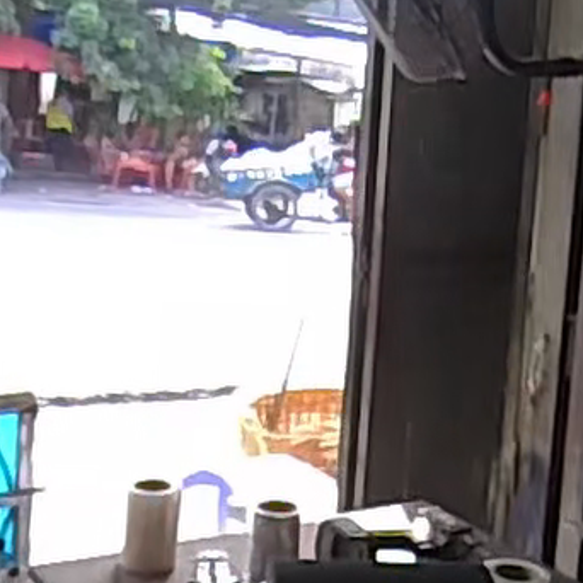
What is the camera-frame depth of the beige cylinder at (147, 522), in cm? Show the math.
Opposite edges: (156, 478), (146, 578)
True span across the view: about 12.7 cm
Span in pixels = sqrt((156 - 146)^2 + (578 - 478)^2) = 100 px
Focal length: about 1150 px
Depth = focal length * true span / span in pixels = 1150 * 12.7 / 100 = 146.1 cm
